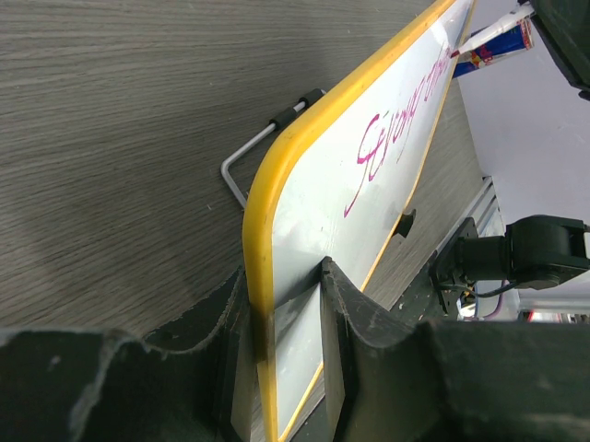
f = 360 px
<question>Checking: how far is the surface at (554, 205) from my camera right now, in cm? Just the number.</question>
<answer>69.5</answer>
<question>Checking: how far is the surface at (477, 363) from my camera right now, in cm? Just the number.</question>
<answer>3.2</answer>
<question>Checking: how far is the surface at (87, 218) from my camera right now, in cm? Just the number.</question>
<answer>17.5</answer>
